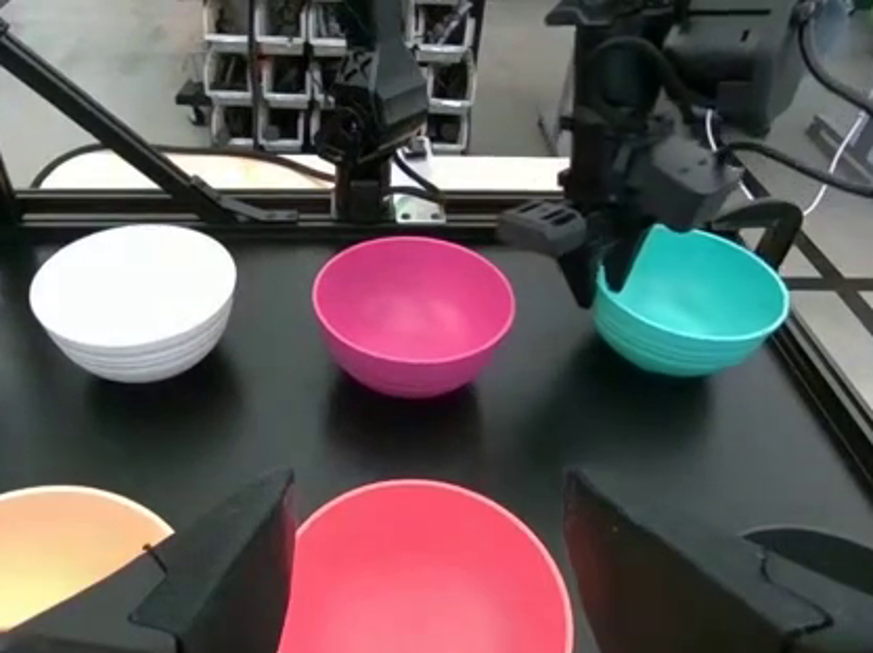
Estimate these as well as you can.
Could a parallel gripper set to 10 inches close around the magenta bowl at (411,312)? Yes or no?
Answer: Yes
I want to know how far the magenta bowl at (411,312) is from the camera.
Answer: 21.9 inches or so.
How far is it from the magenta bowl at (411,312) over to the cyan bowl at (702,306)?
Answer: They're about 9.6 inches apart.
